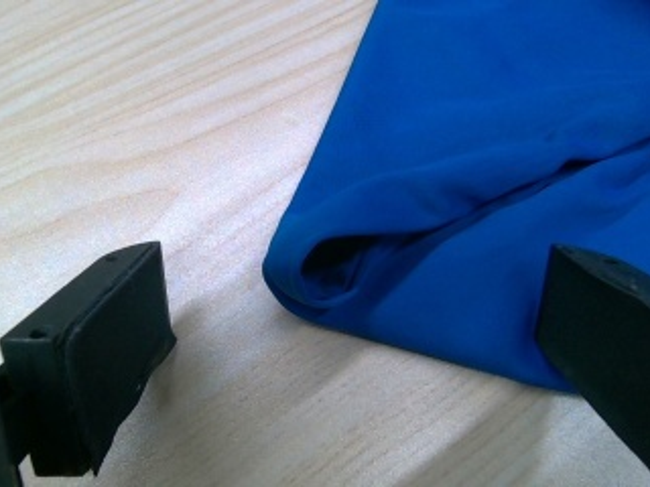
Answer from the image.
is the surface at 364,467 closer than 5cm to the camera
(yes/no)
No.
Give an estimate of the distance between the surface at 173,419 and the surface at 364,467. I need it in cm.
4.4cm.
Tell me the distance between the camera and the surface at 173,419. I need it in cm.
9.8cm.
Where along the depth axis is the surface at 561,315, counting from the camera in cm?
8.5cm.
